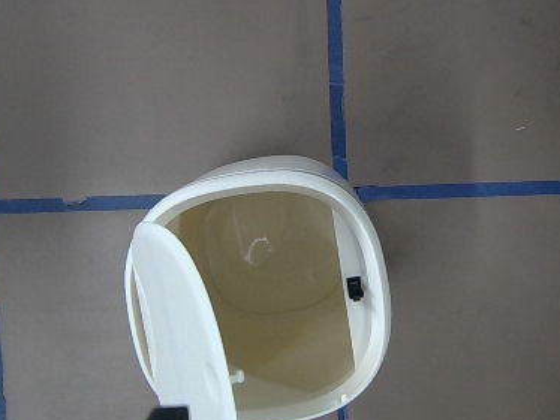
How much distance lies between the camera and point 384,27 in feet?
1.48

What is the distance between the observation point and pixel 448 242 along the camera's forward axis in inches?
18.74

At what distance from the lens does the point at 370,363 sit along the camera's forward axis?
0.36 meters

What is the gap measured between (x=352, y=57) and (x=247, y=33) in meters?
0.07

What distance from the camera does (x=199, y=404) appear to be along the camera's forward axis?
33.8 centimetres

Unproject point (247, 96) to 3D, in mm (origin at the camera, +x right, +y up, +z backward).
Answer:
(-21, 76, -465)

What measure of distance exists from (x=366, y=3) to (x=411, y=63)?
0.163ft

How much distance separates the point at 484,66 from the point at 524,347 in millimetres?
202

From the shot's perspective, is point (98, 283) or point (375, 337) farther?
point (98, 283)

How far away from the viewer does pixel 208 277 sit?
0.46 meters

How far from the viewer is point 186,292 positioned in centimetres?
33.7

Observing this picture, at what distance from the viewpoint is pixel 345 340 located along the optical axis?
41.4 cm

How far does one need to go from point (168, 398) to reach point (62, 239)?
172 millimetres

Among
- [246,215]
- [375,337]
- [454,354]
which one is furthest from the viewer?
[454,354]

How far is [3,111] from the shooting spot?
47.6 cm

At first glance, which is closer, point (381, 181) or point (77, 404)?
point (381, 181)

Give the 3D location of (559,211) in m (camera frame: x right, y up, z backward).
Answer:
(0.194, -0.002, -0.467)

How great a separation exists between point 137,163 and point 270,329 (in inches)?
5.64

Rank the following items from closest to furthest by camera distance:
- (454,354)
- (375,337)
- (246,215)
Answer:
(375,337) < (246,215) < (454,354)

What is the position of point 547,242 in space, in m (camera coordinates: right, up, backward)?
(0.187, -0.024, -0.472)

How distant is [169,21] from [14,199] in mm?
160

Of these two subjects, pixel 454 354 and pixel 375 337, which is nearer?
pixel 375 337

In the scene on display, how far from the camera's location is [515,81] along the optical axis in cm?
45.2
